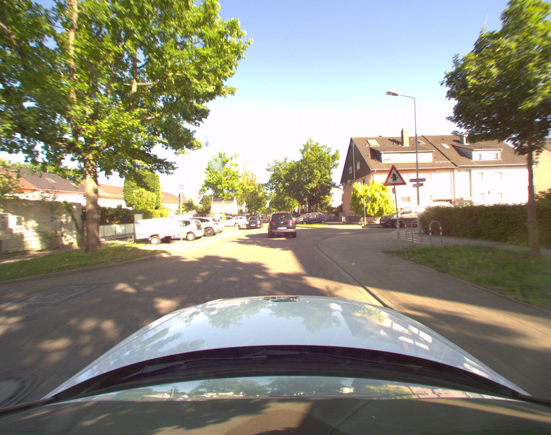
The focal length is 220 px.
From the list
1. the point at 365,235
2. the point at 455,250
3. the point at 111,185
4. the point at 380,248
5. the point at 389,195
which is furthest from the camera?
the point at 111,185

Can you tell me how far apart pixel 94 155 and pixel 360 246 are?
1121 centimetres

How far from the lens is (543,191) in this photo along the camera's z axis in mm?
8447

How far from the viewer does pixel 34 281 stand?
19.2 ft

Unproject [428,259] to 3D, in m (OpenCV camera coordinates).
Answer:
(4.24, 1.14, 5.97)

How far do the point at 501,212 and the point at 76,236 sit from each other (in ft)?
68.3

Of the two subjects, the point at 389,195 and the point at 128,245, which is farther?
the point at 389,195

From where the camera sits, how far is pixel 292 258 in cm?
746

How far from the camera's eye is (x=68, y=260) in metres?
7.69

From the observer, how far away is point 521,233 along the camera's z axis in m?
7.75

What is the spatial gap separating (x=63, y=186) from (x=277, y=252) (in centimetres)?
3711

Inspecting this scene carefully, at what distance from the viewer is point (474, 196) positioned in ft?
89.5

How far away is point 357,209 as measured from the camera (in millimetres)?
24923

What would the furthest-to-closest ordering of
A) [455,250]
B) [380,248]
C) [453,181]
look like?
1. [453,181]
2. [380,248]
3. [455,250]

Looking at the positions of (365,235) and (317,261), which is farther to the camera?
(365,235)

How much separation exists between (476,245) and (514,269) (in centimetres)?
274

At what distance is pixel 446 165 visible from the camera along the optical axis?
1079 inches

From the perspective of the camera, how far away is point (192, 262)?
737 cm

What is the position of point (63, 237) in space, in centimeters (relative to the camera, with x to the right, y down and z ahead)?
(-1125, 104, 1173)

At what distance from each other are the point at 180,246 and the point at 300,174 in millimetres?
26199

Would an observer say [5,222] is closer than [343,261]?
No

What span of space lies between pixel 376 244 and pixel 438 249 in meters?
2.47

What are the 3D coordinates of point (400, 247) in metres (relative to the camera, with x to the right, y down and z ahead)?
(4.83, 1.12, 8.32)
